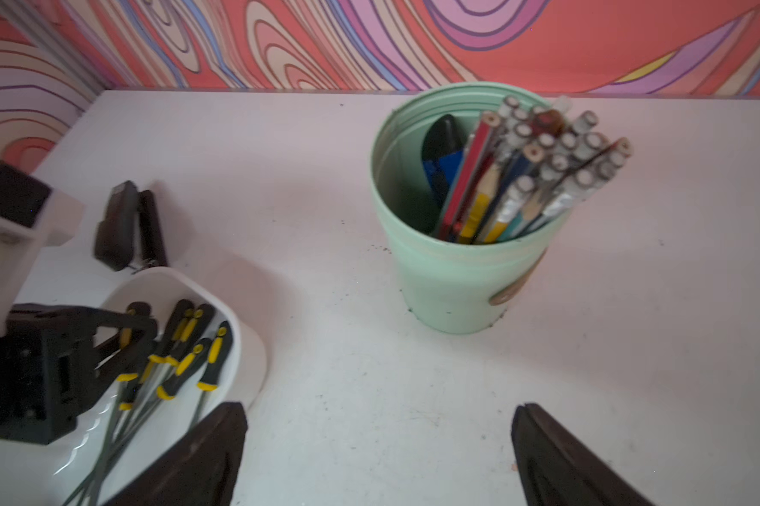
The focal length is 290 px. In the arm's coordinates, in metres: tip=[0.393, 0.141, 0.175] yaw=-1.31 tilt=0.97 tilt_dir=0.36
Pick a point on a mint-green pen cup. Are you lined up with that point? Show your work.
Mint-green pen cup: pixel (453, 277)
Where the gripper would land, going straight down: (416, 425)
Offset right in the image ≈ 0.030 m
Offset up in the image ≈ 0.066 m
Image right, in the arm's axes = (cos(yaw), sin(yaw)) = (cos(-1.31), sin(-1.31)) = (0.258, -0.966)
Image up, in the arm's axes = (-sin(yaw), cos(yaw)) = (0.966, 0.258)
Move = offset right × image right + offset up × image up = 0.030 × (0.258, -0.966) + 0.066 × (0.966, 0.258) = (0.071, -0.012) m
Target = tip + move = (0.393, 0.141) + (0.071, -0.012) = (0.464, 0.129) m
Distance to move = √(0.071² + (-0.012)²) = 0.072 m
Lined up (within 0.02 m)? 0.072 ≥ 0.02, so no
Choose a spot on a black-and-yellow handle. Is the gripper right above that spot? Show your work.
Black-and-yellow handle: pixel (193, 361)
Where the gripper would land, going straight down: (416, 425)
Offset right in the image ≈ -0.218 m
Offset up in the image ≈ 0.050 m
Image right, in the arm's axes = (cos(yaw), sin(yaw)) = (cos(-1.31), sin(-1.31)) = (0.258, -0.966)
Image up, in the arm's axes = (-sin(yaw), cos(yaw)) = (0.966, 0.258)
Move = offset right × image right + offset up × image up = -0.218 × (0.258, -0.966) + 0.050 × (0.966, 0.258) = (-0.008, 0.223) m
Target = tip + move = (0.393, 0.141) + (-0.008, 0.223) = (0.385, 0.364) m
Distance to move = √((-0.008)² + 0.223²) = 0.223 m
Lined up (within 0.02 m)? 0.223 ≥ 0.02, so no
